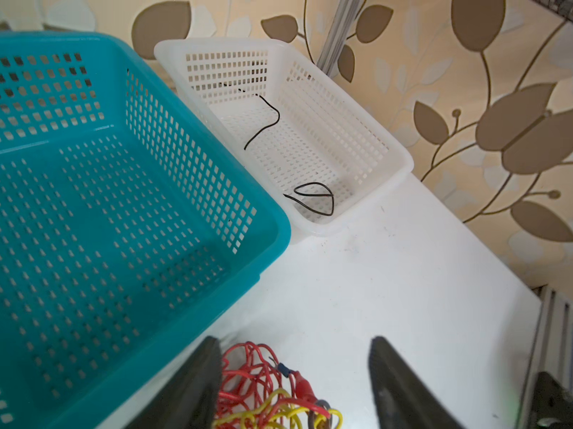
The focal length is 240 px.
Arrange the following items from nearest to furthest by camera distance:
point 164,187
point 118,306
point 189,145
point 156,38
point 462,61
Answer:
point 118,306 → point 189,145 → point 164,187 → point 156,38 → point 462,61

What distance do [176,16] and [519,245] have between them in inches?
30.98

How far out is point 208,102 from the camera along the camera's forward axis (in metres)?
0.425

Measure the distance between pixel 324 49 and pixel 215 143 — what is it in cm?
55.4

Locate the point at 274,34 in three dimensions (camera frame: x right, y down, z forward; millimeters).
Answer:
(-26, -377, 537)

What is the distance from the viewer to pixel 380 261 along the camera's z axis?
14.97 inches

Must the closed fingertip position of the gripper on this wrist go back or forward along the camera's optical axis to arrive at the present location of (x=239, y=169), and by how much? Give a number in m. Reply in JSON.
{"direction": "forward", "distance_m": 0.159}

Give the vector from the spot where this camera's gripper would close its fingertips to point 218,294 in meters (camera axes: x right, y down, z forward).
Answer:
(-0.053, 0.005, 0.087)

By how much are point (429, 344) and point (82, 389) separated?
0.392m

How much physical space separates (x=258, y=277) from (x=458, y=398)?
31.5 centimetres

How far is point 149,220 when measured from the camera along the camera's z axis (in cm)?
30.4

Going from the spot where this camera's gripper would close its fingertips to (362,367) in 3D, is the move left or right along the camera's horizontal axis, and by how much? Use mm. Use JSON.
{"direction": "right", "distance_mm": 22}

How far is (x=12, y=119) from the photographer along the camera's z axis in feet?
0.941

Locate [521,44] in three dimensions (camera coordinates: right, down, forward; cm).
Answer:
(41.2, -27.9, 40.0)

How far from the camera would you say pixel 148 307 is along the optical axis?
0.254 metres

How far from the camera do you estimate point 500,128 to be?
458 millimetres

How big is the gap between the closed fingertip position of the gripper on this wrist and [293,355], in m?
0.202

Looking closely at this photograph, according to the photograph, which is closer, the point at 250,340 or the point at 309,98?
the point at 250,340

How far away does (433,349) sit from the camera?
0.325 m

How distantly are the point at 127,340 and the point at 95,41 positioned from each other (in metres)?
0.326

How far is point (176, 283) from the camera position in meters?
0.273

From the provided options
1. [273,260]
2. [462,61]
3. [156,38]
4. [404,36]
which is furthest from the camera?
[404,36]

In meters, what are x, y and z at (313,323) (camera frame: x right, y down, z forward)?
(0.034, 0.126, 0.296)

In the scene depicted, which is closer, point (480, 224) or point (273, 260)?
point (273, 260)

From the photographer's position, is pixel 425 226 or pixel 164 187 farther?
pixel 425 226

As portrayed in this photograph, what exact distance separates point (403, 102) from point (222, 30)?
434mm

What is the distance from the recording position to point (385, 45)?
22.31 inches
